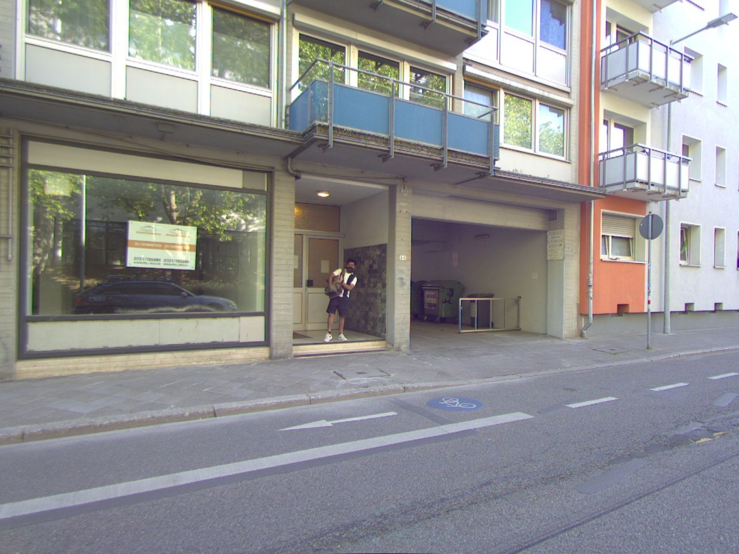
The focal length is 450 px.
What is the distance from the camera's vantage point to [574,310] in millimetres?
12234

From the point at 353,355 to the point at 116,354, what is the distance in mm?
3909

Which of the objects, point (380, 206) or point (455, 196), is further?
point (455, 196)

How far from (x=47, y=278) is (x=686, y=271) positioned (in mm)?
18413

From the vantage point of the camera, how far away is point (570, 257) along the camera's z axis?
1215 centimetres

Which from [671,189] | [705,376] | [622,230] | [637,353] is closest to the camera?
[705,376]

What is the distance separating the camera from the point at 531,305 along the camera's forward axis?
512 inches

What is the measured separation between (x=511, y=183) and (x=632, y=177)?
3918 mm

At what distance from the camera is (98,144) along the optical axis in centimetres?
711

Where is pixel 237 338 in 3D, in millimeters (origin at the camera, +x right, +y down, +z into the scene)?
(-2328, 1046, 8115)

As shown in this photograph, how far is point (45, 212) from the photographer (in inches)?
437

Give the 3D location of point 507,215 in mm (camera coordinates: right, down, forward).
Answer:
(3628, -1540, 11774)

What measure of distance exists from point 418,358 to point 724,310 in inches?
563

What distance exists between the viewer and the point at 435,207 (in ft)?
35.0

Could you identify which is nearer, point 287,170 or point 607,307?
point 287,170

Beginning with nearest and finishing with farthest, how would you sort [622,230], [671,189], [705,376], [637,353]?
[705,376] → [637,353] → [671,189] → [622,230]

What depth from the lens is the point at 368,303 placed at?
1042cm

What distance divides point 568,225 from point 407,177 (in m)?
5.20

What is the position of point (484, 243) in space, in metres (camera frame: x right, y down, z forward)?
(3.79, -1.05, 14.83)

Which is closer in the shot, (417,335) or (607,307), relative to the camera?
(417,335)

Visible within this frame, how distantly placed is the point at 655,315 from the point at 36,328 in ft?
51.5

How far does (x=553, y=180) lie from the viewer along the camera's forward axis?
34.1 feet

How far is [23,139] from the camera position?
6.69 meters
